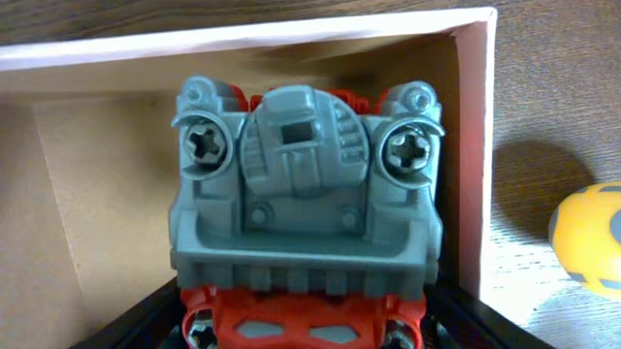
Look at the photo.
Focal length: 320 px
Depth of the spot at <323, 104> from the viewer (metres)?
0.072 m
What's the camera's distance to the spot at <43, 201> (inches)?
6.6 in
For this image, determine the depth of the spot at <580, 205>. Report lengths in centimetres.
15.0 cm
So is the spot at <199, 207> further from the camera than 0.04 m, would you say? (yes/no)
yes
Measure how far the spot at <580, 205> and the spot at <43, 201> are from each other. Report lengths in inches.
10.8 in
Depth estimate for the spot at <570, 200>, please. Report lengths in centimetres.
15.6 cm
